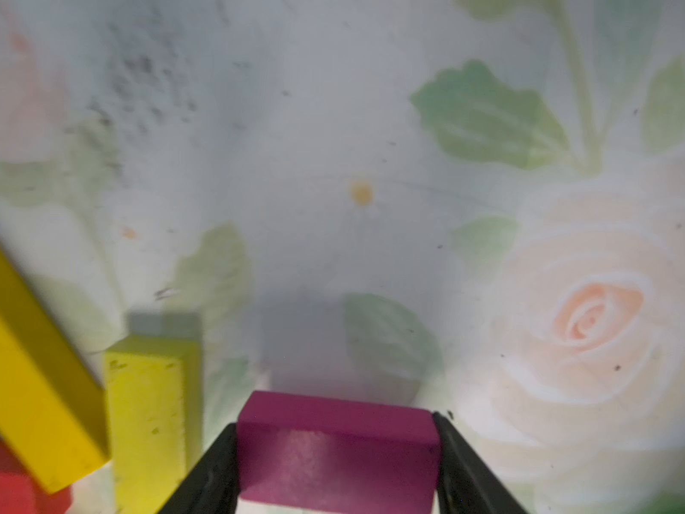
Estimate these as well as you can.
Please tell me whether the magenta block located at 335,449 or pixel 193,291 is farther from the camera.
Pixel 193,291
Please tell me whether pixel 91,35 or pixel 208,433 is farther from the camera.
Pixel 208,433
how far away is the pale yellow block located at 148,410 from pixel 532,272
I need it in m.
About 0.146 m
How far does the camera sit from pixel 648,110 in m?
About 0.100 m
